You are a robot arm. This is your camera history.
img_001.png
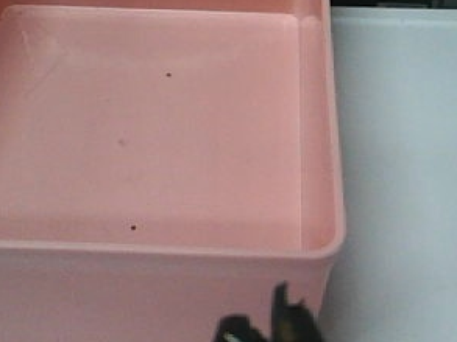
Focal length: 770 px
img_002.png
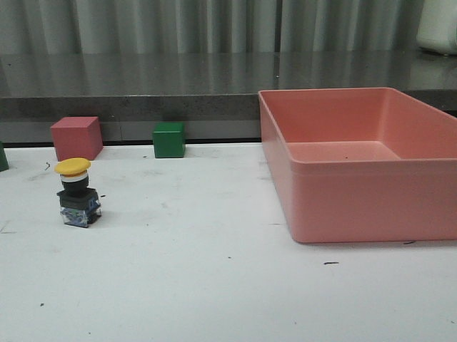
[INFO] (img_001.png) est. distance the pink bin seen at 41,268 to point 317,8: 22 centimeters
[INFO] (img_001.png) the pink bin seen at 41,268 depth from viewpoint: 30 centimeters
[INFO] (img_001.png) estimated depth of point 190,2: 57 centimeters
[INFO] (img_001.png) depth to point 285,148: 47 centimeters
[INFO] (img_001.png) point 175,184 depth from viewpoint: 45 centimeters
